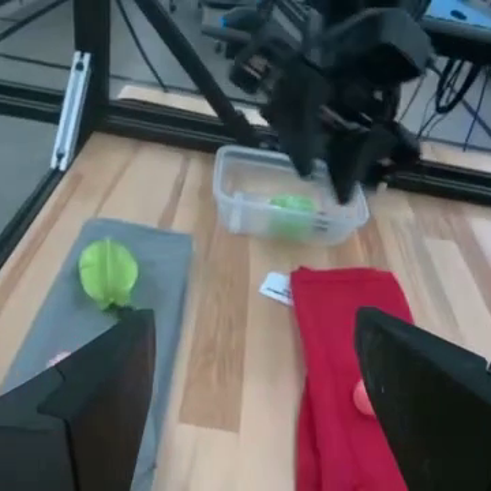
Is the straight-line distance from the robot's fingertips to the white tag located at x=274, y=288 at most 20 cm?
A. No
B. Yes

A

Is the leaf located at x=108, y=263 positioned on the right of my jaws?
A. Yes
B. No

B

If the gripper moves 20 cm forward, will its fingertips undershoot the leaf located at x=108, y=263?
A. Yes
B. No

A

